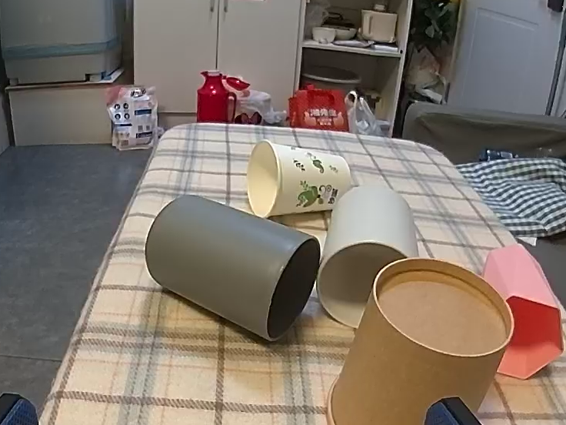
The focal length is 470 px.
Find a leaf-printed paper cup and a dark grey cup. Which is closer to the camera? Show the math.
Leaf-printed paper cup: pixel (296, 189), depth ≈ 40.7 cm
Dark grey cup: pixel (232, 266), depth ≈ 28.1 cm
Depths: 28.1 < 40.7
Closer: dark grey cup
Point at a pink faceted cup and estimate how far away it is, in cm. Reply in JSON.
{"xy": [524, 312], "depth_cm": 26.1}
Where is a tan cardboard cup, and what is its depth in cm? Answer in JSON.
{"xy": [415, 363], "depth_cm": 18.9}
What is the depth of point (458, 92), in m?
1.961
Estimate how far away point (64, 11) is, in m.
1.624
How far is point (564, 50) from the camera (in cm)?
114.6
